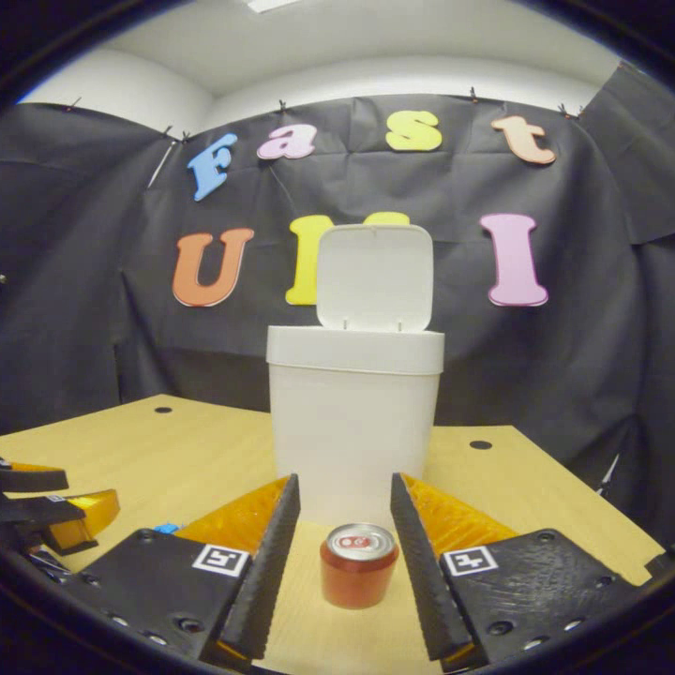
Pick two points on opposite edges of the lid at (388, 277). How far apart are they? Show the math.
True size ≈ 18.7 cm
Endpoints: (317, 277), (432, 277)
Size in the image = 432 - 317 = 115 px
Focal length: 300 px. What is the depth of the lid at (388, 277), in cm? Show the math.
Distance = focal length * true size / size in the image = 300 * 18.7 / 115 = 48.8 cm
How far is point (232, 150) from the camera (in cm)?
89.4
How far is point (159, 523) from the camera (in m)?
0.28
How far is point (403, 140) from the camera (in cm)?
77.0
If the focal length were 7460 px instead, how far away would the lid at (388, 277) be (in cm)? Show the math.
Distance = focal length * true size / size in the image = 7460 * 18.7 / 115 = 1213.1 cm
